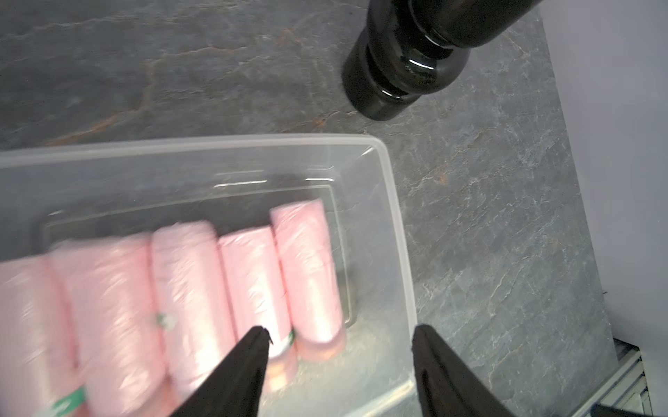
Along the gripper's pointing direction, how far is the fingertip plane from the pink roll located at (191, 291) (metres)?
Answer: Approximately 0.064 m.
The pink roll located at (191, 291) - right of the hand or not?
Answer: No.
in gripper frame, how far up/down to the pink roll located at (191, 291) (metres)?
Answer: 0.042 m down.
